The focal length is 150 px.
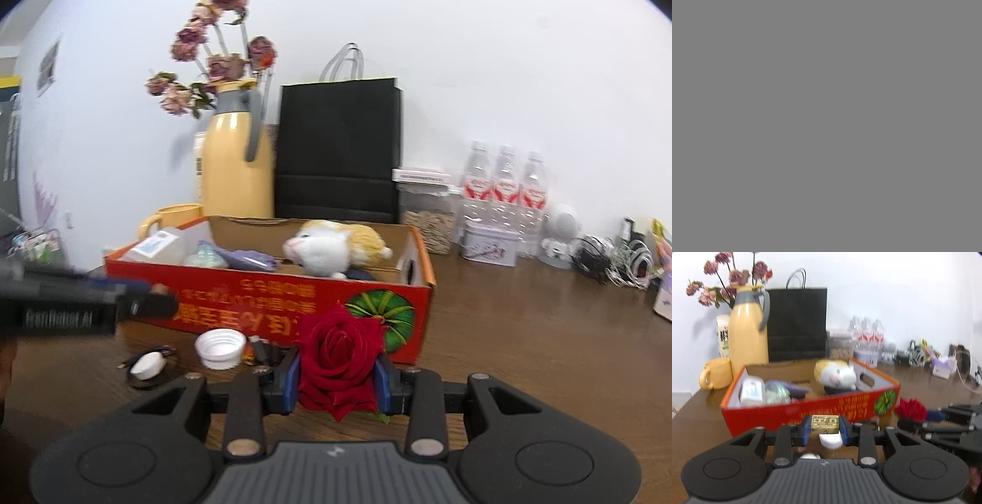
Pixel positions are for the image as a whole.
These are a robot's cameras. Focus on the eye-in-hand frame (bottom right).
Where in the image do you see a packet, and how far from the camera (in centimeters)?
(751, 391), 20.8 centimeters

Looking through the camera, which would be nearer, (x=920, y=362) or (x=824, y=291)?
(x=824, y=291)

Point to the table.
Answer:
(698,427)

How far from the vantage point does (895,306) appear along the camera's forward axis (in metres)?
0.694

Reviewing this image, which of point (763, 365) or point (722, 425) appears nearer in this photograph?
point (722, 425)

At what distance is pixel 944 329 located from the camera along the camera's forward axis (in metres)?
0.816

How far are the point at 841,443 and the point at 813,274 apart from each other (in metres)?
0.685

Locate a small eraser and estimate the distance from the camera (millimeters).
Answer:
[825,424], 124 millimeters

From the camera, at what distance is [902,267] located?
603 millimetres

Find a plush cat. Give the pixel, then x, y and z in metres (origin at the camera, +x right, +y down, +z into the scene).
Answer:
(836,374), at (0.018, -0.007, 0.292)

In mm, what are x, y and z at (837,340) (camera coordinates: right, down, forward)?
(40, -148, 565)

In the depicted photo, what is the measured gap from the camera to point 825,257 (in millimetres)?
536

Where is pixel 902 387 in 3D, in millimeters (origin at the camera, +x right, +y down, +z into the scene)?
(249, 31, 444)

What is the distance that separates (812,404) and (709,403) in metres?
0.297

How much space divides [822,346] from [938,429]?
1.699 ft

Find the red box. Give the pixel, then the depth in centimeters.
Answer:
[795,410], 20.5 centimeters

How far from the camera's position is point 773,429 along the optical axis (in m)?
0.206

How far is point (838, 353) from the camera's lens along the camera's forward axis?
597mm

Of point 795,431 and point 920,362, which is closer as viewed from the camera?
point 795,431

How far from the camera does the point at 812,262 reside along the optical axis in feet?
1.762

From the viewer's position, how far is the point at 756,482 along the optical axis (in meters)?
0.041
